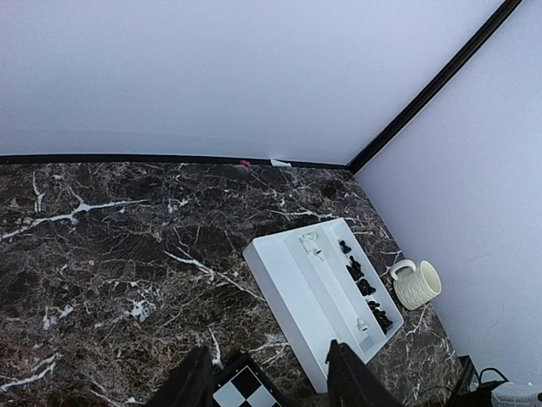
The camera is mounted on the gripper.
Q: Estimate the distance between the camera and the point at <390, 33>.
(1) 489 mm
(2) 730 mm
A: (1) 489 mm
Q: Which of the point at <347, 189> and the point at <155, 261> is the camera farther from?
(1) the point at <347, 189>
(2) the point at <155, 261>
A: (1) the point at <347, 189>
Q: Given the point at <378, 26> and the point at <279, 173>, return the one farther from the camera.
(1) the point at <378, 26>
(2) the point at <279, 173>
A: (2) the point at <279, 173>
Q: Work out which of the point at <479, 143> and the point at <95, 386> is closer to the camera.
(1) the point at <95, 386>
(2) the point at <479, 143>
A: (1) the point at <95, 386>
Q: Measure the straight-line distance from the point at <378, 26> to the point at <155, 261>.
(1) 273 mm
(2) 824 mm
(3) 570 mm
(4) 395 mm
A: (3) 570 mm
